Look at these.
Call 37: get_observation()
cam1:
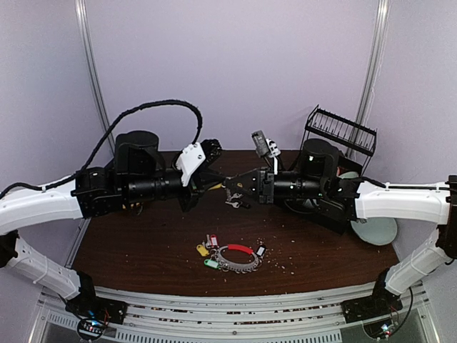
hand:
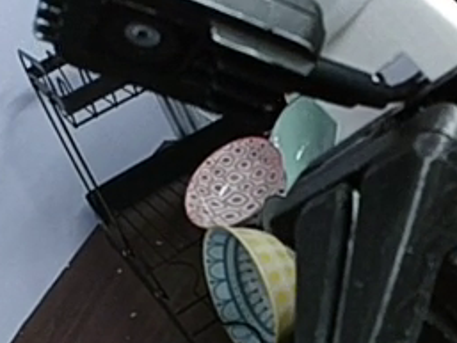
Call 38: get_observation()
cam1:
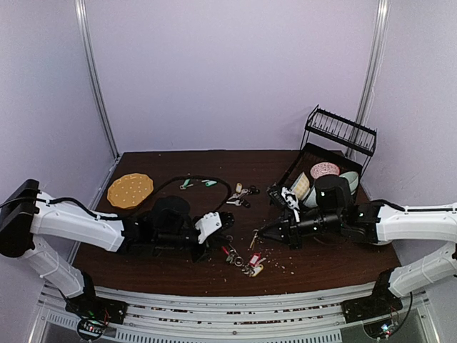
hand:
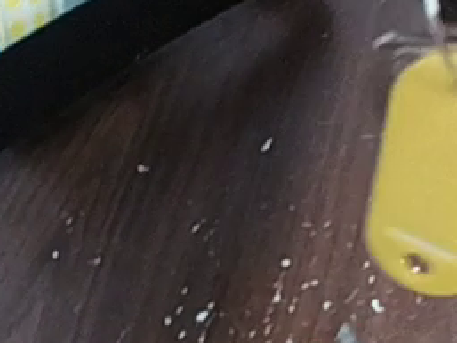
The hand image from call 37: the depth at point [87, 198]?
approximately 72.0cm
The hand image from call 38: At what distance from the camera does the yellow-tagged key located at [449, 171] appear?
approximately 8.7cm
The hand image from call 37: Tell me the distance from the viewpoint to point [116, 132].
approximately 85.2cm
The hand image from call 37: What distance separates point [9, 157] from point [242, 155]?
approximately 28.5cm
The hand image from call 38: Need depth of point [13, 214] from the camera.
approximately 32.5cm
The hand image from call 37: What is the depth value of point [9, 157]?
approximately 70.1cm
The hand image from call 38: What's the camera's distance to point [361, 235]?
approximately 26.7cm
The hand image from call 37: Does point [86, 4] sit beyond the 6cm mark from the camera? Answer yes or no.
yes
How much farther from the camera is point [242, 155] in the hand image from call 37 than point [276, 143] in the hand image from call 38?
34.1cm
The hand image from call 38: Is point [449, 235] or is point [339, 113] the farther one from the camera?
point [339, 113]
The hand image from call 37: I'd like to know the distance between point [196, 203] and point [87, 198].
approximately 16.1cm
